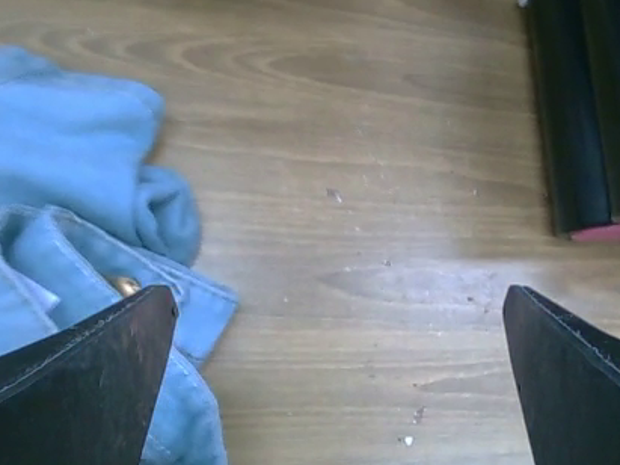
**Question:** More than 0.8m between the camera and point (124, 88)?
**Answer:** no

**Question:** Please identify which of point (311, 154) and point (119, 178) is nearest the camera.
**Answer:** point (119, 178)

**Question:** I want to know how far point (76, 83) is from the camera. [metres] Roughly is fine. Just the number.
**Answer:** 0.34

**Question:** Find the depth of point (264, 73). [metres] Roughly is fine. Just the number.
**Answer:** 0.41

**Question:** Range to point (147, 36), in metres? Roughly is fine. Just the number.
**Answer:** 0.40

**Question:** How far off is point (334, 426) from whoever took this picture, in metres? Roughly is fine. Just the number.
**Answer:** 0.37

